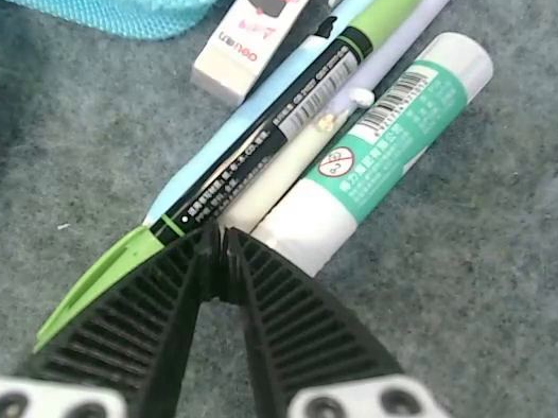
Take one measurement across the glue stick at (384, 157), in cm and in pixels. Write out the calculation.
Real span ~ 1.9 cm
Edges: (351, 127), (404, 174)
Apparent span = sqrt((404 - 351)**2 + (174 - 127)**2) = 71 px
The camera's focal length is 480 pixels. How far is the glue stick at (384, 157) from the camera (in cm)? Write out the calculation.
Depth = focal length * real span / apparent span = 480 * 1.9 / 71 = 12.8 cm
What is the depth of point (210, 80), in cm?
12.3
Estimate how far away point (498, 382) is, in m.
0.14
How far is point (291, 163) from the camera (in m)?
0.13
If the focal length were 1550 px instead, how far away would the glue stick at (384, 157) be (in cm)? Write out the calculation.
Depth = focal length * real span / apparent span = 1550 * 1.9 / 71 = 41.5 cm
